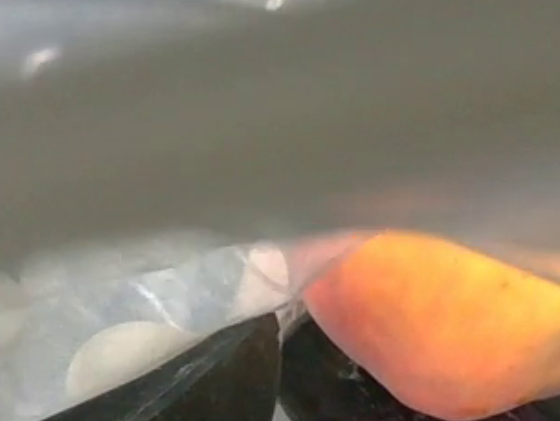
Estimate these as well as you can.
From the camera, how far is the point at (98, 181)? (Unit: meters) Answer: 0.240m
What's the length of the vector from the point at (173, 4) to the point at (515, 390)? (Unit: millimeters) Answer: 149mm
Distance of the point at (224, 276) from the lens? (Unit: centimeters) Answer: 23.6cm
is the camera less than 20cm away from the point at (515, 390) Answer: yes
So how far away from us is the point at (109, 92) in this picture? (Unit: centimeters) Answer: 23.9cm
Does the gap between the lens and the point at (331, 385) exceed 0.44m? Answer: no
